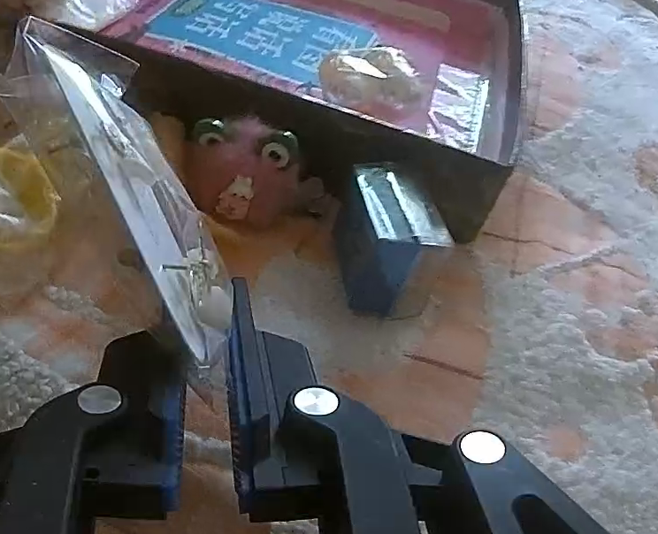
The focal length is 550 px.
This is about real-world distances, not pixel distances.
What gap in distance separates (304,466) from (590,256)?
0.608ft

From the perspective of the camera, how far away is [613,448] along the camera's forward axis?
0.154 meters

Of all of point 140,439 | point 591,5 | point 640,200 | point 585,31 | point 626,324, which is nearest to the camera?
point 140,439

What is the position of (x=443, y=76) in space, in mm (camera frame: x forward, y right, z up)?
(294, 69, 105)

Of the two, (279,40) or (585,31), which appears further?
(585,31)

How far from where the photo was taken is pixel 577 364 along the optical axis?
0.173m

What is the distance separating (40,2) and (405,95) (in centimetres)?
15.2

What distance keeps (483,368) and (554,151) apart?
0.158 m

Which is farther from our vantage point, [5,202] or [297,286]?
[297,286]

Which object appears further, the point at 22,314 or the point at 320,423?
the point at 22,314

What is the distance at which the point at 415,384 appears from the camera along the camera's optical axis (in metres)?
0.155

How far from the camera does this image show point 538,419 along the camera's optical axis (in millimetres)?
156

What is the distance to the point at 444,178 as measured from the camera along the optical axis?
0.192m

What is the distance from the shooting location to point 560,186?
0.827ft

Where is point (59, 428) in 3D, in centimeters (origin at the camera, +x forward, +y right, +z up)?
(6.9, -3.7, -2.5)

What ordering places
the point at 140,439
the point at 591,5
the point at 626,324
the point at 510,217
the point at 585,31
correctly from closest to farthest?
1. the point at 140,439
2. the point at 626,324
3. the point at 510,217
4. the point at 585,31
5. the point at 591,5

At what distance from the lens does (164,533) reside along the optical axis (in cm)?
12.1

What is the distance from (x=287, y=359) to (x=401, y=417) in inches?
2.50

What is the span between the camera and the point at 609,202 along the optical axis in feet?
0.829

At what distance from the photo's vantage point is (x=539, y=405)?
15.9 cm

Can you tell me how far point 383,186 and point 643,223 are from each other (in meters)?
0.163

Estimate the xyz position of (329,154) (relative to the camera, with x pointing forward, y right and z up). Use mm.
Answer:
(199, 1, 41)

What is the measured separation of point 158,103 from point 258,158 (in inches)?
2.53
